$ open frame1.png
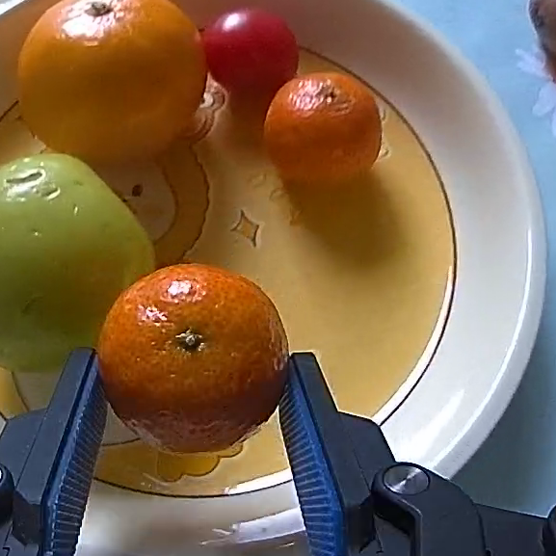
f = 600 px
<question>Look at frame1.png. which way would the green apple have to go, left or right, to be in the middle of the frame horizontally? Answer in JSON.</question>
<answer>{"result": "right"}</answer>
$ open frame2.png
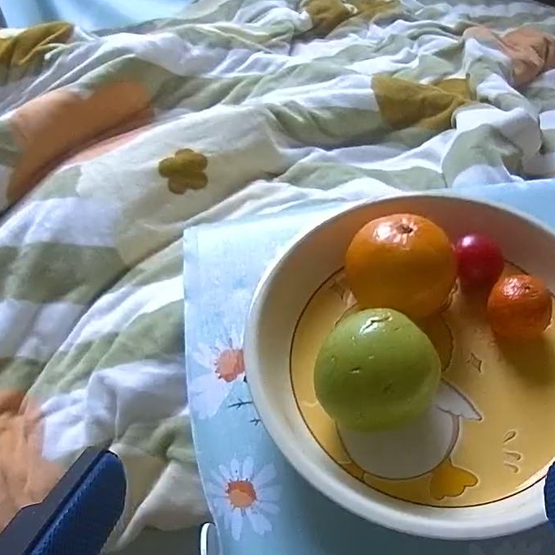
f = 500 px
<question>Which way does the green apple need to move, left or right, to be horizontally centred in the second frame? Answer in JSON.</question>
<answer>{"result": "left"}</answer>
